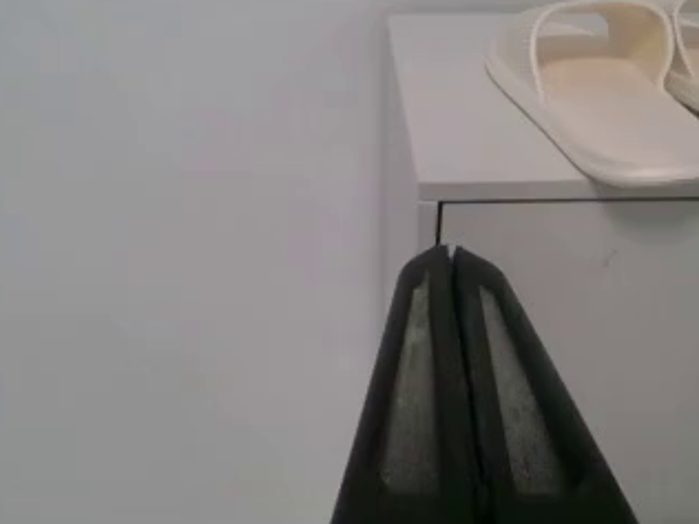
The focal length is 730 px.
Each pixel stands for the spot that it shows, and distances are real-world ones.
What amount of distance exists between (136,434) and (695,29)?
0.619 metres

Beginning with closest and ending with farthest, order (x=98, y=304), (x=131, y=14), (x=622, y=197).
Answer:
(x=622, y=197)
(x=131, y=14)
(x=98, y=304)

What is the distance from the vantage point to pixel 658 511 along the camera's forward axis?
439 millimetres

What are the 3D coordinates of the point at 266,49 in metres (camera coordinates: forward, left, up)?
(0.544, 0.061, 0.155)

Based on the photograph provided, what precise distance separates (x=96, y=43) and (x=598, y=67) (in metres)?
0.355

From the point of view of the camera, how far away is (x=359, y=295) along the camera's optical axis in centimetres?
65.5

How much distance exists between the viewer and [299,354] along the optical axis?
693 mm

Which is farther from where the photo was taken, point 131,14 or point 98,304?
point 98,304

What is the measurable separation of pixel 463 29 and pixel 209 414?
449 millimetres

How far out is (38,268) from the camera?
635mm

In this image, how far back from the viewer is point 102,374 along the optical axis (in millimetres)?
701

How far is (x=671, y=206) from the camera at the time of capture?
31.2 cm

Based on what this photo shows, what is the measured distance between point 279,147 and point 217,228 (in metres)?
0.092

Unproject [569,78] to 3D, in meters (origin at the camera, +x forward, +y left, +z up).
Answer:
(0.370, -0.112, 0.094)

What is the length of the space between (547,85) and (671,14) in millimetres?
72

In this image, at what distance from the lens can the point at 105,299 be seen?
654 millimetres

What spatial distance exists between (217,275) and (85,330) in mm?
138

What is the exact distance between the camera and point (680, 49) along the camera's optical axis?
36.4 cm

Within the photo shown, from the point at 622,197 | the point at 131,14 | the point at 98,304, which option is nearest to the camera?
the point at 622,197

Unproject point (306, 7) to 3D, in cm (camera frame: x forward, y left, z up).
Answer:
(53.1, 3.1, 18.2)

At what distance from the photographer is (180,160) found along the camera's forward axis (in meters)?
0.587

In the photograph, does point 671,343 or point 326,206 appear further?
point 326,206

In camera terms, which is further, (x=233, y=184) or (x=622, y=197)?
(x=233, y=184)
